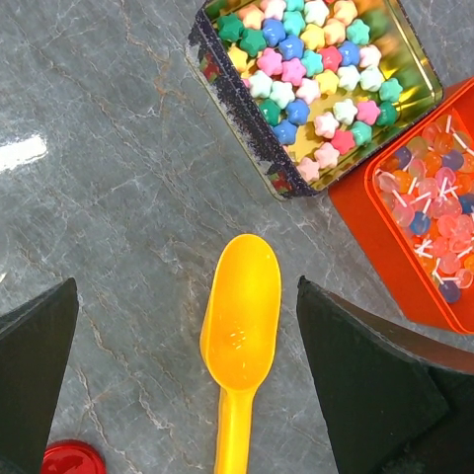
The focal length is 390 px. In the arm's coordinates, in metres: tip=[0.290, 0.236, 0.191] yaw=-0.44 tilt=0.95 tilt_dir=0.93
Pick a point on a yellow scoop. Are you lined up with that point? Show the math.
Yellow scoop: pixel (238, 336)
Spot straight below the gripper: (131, 274)
Error right in the image ≈ 0.088 m
Error up in the image ≈ -0.053 m
Image right, in the arm's axes = (cos(yaw), sin(yaw)) = (cos(-0.44), sin(-0.44)) = (0.905, -0.426)
Image up, in the arm's axes = (-sin(yaw), cos(yaw)) = (0.426, 0.905)
Move = error right × image right + error up × image up = 0.088 × (0.905, -0.426) + (-0.053) × (0.426, 0.905) = (0.057, -0.085) m
Target = tip + move = (0.290, 0.236) + (0.057, -0.085) = (0.347, 0.151) m
Distance to move = √(0.057² + (-0.085)²) = 0.102 m
Lined up (within 0.02 m)? 0.102 ≥ 0.02, so no
